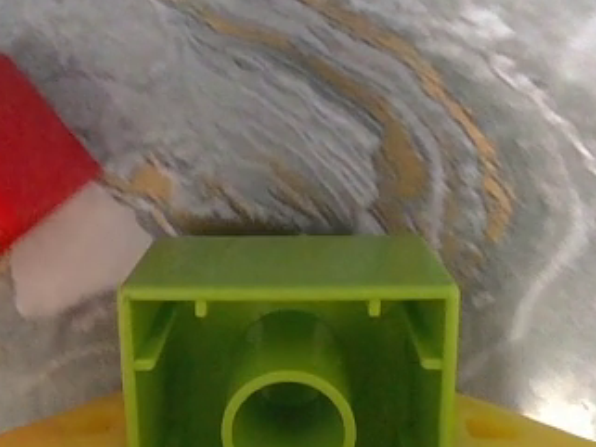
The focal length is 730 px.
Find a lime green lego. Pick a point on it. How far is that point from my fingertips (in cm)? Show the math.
Where the fingertips would meet: pixel (288, 434), depth: about 9.3 cm
Lime green lego: pixel (288, 362), depth: about 7.1 cm
Ahead = object depth - fingertip depth = 7.1 - 9.3 = -2.2 cm
Right of the fingertips: about 0.0 cm
Down from the fingertips: about -1.5 cm
Total distance = sqrt(ahead^2 + right^2 + down^2) = sqrt((-2.2)^2 + 0.0^2 + (-1.5)^2) = 2.7 cm
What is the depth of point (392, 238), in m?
0.086
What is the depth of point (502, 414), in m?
0.081
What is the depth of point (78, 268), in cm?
9.3
